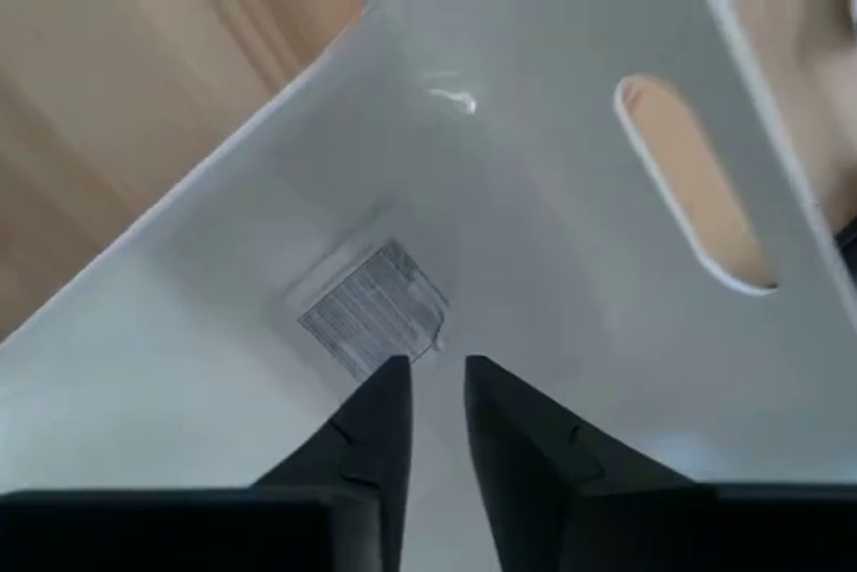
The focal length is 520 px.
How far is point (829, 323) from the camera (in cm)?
19.3
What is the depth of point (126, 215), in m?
0.143
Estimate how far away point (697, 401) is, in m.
0.194
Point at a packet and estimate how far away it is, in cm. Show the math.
Pixel: (373, 305)
Endpoints: (328, 258), (412, 360)
Size in pixels = √((412 − 328)² + (360 − 258)²) = 132 px
Physical size ≈ 4.2 cm
Distance = focal length × physical size ÷ size in pixels = 520 × 4.2 ÷ 132 = 16.5 cm
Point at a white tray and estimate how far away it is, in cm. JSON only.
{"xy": [545, 318], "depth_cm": 17.4}
